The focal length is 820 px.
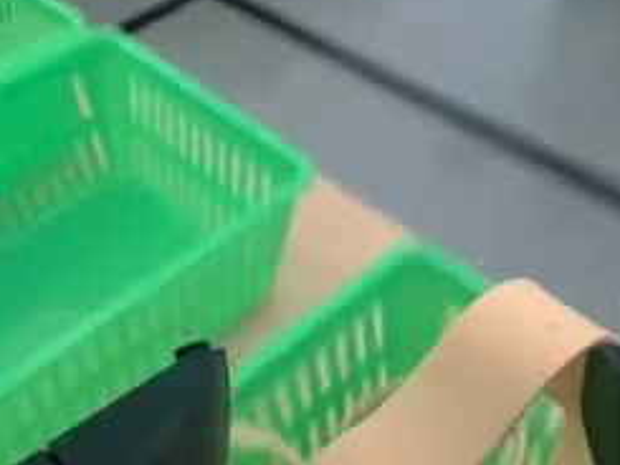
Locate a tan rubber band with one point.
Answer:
(454, 443)

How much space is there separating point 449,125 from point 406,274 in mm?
1625

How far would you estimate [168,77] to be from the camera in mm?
275

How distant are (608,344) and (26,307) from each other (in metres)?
0.228

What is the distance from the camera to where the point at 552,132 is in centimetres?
178.5

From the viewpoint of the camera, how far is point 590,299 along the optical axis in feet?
4.798

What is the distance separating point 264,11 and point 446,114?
60.1 cm

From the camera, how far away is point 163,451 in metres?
0.076

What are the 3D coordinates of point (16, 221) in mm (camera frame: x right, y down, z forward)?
(-108, -4, 303)

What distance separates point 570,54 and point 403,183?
624 mm

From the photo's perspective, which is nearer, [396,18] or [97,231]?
[97,231]

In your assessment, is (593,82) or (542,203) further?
(593,82)

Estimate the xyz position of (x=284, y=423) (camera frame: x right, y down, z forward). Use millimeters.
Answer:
(-6, 50, 214)

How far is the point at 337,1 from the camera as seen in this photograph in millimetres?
2162

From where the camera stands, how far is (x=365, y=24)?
6.841ft

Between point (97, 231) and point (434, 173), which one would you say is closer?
point (97, 231)

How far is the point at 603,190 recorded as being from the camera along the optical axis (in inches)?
65.17

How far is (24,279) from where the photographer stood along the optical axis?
293 millimetres
